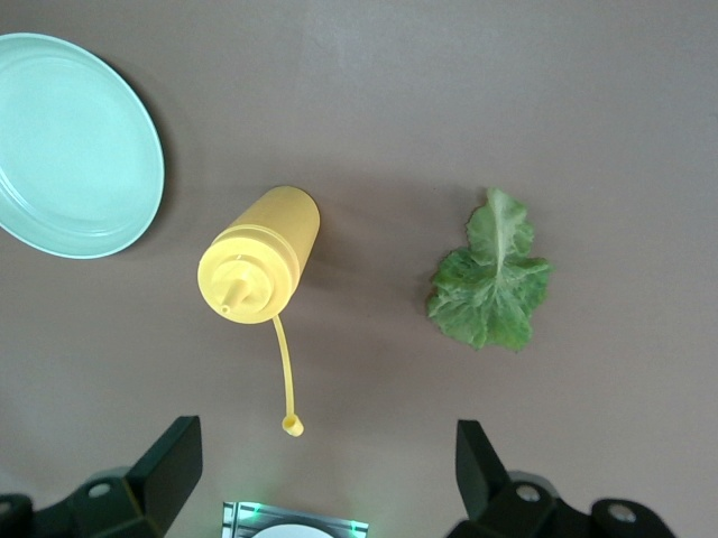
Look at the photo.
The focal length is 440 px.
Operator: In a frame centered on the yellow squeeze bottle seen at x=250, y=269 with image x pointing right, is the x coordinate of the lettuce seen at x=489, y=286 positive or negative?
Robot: positive
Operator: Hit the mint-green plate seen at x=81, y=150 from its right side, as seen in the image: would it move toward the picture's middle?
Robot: no
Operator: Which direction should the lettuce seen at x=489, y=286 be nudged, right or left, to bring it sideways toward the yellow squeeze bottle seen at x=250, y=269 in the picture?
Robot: left
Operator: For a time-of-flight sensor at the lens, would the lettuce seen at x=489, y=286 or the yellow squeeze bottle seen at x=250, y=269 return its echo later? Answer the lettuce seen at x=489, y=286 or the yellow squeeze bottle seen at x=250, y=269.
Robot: the lettuce
